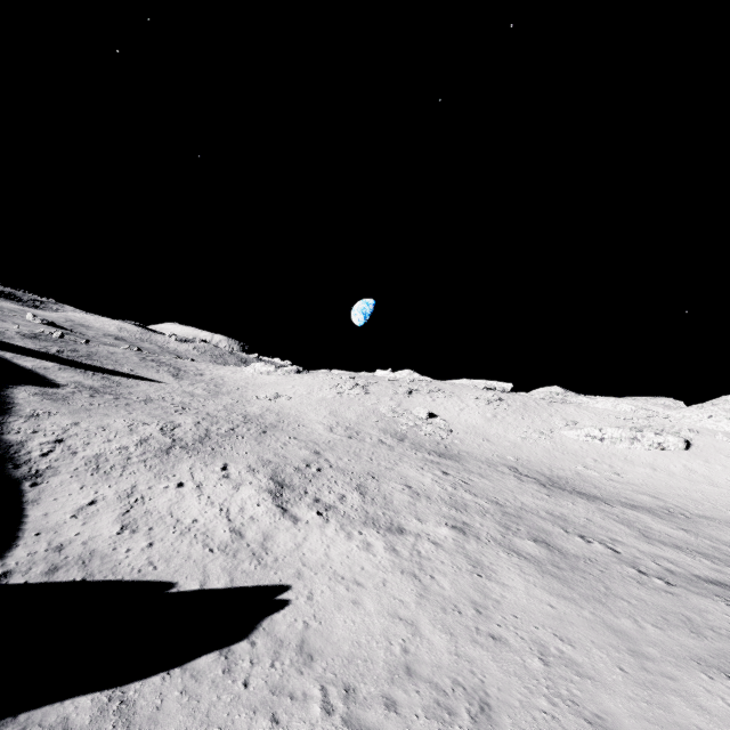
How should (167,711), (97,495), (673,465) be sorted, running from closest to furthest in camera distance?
1. (167,711)
2. (97,495)
3. (673,465)

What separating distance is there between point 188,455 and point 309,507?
9817 mm

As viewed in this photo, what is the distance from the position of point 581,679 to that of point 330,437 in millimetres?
27645

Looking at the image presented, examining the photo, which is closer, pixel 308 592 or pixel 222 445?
pixel 308 592

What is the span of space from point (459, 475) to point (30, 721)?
84.7 feet

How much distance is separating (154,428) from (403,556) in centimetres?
2200

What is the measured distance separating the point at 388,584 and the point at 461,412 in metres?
40.8

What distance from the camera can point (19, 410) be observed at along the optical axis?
25.0 m

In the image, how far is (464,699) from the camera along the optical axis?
816 cm

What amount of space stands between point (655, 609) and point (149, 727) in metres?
15.3

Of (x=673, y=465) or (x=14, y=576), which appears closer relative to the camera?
(x=14, y=576)

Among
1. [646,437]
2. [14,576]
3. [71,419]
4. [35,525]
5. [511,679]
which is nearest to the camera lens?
[511,679]

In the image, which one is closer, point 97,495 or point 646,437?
point 97,495

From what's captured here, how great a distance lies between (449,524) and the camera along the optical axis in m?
18.8

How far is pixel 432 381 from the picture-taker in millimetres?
65688

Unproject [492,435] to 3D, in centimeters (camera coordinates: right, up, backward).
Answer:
(1580, -871, -4534)

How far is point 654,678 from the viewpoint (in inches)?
364

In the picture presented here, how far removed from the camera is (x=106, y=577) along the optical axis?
449 inches

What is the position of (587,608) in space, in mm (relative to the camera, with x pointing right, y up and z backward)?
(7546, -8241, -12352)

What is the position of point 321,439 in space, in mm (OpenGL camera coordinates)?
(-4038, -6870, -33562)

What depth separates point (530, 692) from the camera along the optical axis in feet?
28.0

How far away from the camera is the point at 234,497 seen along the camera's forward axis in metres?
19.0

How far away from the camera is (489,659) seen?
31.4 ft
